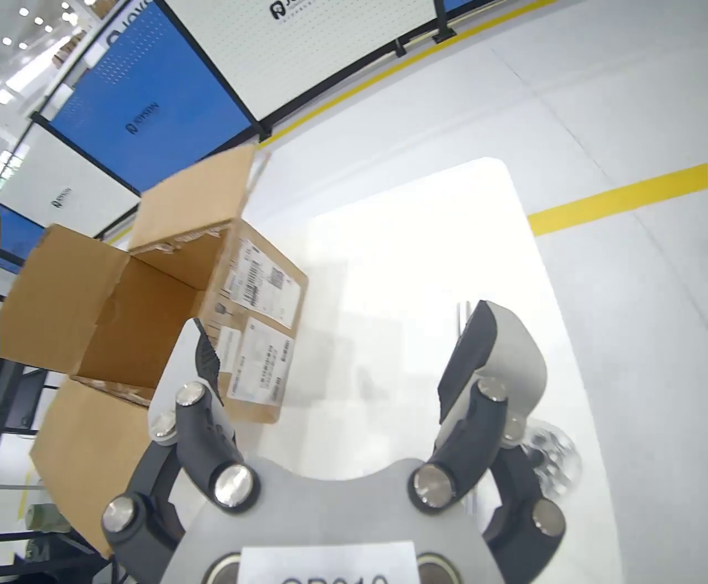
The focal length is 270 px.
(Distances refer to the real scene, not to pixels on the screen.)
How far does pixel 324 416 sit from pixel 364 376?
7.1cm

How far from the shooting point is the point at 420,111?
1.473 metres

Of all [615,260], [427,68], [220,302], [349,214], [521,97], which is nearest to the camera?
[220,302]

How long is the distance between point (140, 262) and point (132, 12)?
221.2 centimetres

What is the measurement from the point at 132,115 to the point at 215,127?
651mm

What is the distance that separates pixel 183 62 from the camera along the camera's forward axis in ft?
5.861

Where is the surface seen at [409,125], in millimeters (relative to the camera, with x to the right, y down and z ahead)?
(364, -905, 1465)

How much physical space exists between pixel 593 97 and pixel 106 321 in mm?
1796

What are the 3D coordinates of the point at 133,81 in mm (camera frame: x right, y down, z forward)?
(-1573, -1539, 1847)

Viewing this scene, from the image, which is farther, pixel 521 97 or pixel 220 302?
pixel 521 97

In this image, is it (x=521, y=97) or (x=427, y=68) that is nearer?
(x=521, y=97)

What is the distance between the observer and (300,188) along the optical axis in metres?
1.694

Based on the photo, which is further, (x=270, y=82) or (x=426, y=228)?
(x=270, y=82)

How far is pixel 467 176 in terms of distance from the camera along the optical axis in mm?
395

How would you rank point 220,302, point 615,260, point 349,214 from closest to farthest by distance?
point 220,302
point 349,214
point 615,260

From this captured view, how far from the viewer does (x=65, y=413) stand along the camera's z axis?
34.0 cm

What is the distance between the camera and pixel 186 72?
1845 mm

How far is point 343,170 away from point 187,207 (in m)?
1.312

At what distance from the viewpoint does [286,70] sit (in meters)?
1.896

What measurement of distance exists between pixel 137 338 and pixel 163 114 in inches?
96.51

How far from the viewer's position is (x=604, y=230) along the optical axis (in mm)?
803

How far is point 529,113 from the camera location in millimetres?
1128

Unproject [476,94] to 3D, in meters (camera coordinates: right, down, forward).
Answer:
(0.692, -1.010, 1.329)
